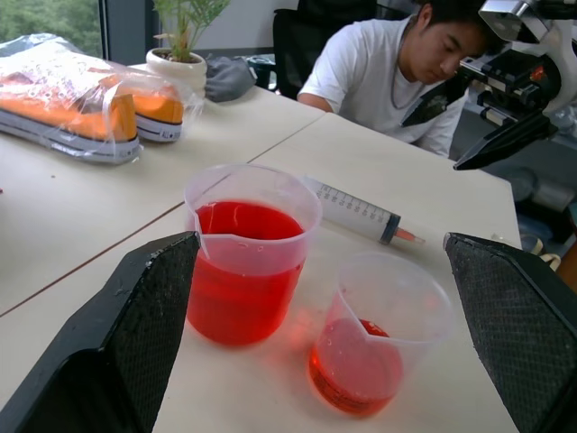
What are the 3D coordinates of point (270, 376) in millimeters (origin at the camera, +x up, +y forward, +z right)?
(-109, 243, -12)

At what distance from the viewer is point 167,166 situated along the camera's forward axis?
0.43 m

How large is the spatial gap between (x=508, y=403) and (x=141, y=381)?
73mm

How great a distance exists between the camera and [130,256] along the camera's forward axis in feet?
0.25

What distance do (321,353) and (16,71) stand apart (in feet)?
1.54

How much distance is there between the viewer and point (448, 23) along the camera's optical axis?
0.78 meters

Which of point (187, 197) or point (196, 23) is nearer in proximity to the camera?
point (187, 197)

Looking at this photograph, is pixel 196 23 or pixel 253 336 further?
pixel 196 23

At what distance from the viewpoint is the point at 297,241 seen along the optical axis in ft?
0.69

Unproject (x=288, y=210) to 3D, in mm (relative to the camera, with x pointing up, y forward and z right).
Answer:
(6, 274, 0)

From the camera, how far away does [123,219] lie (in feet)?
1.10

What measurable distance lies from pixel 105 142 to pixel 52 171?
0.06m

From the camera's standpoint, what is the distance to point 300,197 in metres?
0.27

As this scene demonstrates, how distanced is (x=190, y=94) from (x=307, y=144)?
7.88 inches

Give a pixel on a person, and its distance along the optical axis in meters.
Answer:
(389, 72), 0.938 meters

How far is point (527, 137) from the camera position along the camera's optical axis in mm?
279

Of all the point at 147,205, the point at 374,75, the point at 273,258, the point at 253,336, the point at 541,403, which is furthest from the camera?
the point at 374,75

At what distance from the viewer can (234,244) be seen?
202mm
